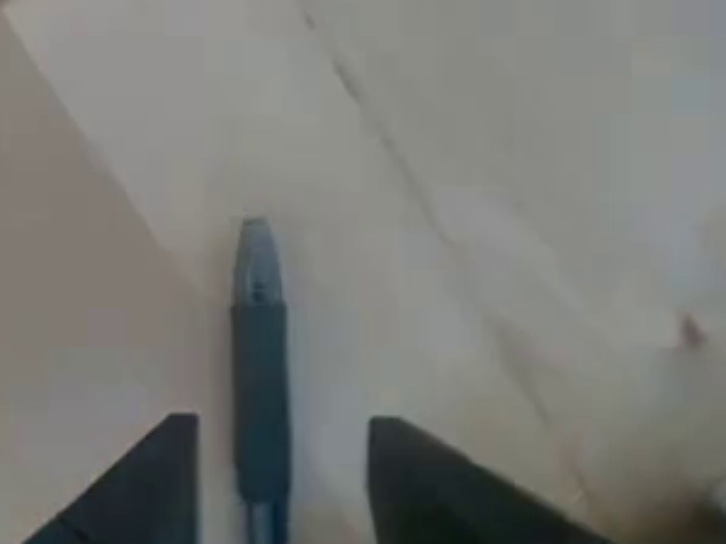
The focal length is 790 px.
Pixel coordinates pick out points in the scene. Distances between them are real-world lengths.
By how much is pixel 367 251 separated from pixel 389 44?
0.038 m

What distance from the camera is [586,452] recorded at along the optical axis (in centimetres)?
18.1

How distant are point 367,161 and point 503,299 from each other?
0.133ft

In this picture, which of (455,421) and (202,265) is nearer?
(202,265)

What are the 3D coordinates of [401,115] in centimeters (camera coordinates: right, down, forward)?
(0.6, -2.9, 15.3)

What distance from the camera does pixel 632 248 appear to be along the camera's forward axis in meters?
0.175

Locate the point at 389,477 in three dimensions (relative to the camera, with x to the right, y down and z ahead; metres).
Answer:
(0.003, 0.023, 0.089)

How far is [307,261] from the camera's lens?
0.499 feet

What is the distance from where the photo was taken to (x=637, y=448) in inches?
7.27

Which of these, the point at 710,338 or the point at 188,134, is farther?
the point at 710,338

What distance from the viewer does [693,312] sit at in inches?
7.20

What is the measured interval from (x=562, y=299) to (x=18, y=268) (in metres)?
0.108

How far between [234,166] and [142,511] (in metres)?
0.086

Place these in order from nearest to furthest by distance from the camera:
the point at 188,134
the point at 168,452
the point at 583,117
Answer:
1. the point at 168,452
2. the point at 188,134
3. the point at 583,117

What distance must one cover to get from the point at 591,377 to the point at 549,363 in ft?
0.034

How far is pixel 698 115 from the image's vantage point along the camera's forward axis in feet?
0.571

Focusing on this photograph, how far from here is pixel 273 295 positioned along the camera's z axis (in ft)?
0.476

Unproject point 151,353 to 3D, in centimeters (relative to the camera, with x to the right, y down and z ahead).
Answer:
(-4.0, 1.5, 14.5)

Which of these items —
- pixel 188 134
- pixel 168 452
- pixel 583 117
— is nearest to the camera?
pixel 168 452

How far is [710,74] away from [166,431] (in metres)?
0.134

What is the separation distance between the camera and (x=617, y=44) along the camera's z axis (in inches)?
6.50

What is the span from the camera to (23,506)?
0.462ft

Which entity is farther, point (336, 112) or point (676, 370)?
point (676, 370)
